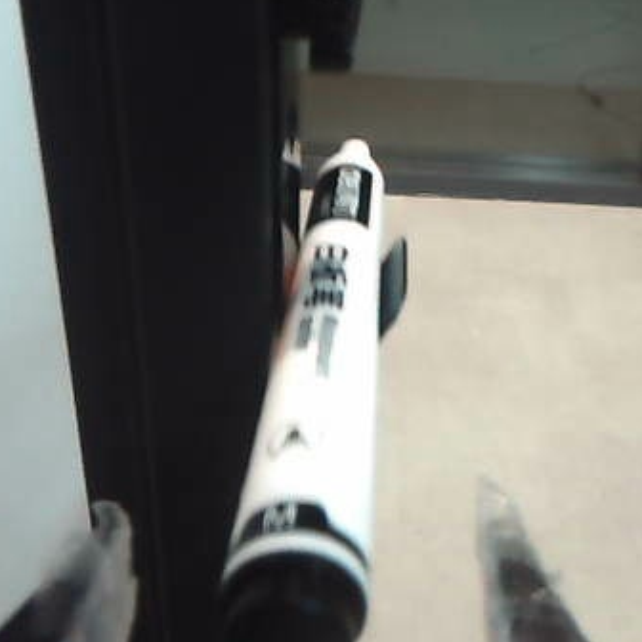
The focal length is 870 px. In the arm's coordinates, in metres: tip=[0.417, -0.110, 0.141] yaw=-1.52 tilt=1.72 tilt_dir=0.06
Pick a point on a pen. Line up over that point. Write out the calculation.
Pen: pixel (316, 413)
Going straight down, the gripper lands at: (306, 538)
Offset right in the image ≈ 0.000 m
Offset up in the image ≈ 0.013 m
Image right, in the arm's axes = (cos(yaw), sin(yaw)) = (cos(-1.52), sin(-1.52)) = (0.051, -0.999)
Image up, in the arm's axes = (-sin(yaw), cos(yaw)) = (0.999, 0.051)
Move = offset right · image right + offset up · image up = 0.000 · (0.051, -0.999) + 0.013 · (0.999, 0.051) = (0.013, 0.001) m
New position = tip + move = (0.417, -0.110) + (0.013, 0.001) = (0.430, -0.109) m
Distance to move = √(0.013² + 0.001²) = 0.013 m
Lined up before the move (within 0.02 m)? 0.013 < 0.02, so yes
